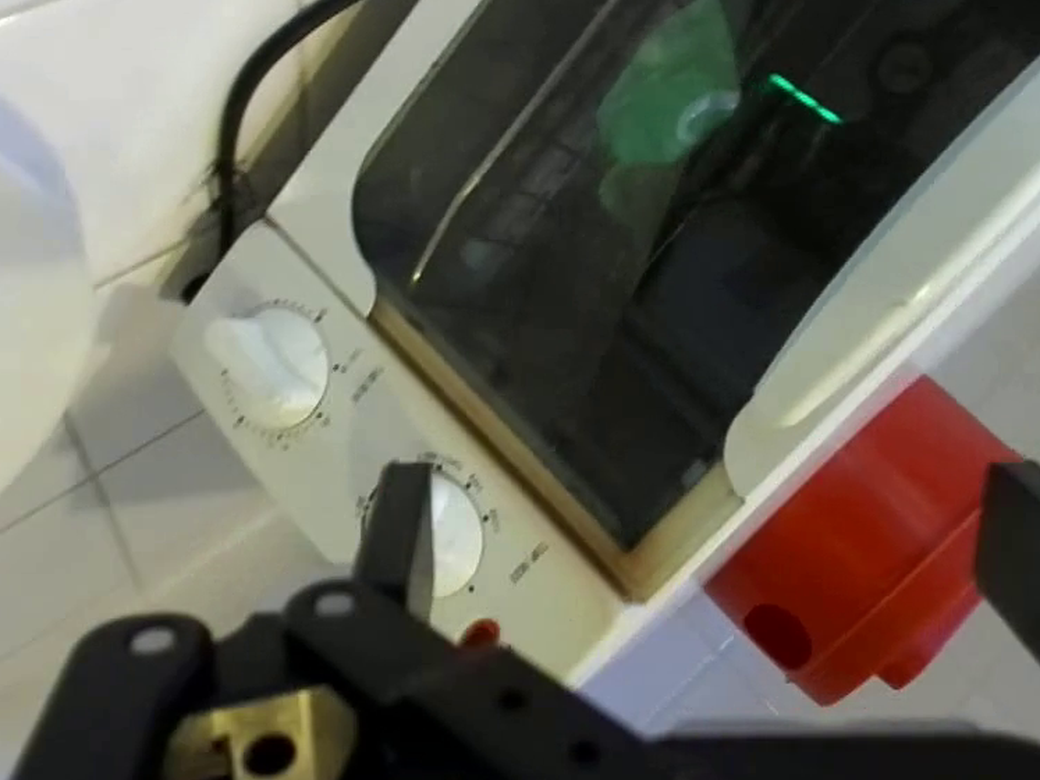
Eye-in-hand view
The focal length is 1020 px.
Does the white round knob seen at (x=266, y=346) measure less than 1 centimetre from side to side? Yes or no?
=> No.
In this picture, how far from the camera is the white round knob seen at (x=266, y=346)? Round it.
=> Around 33 centimetres.
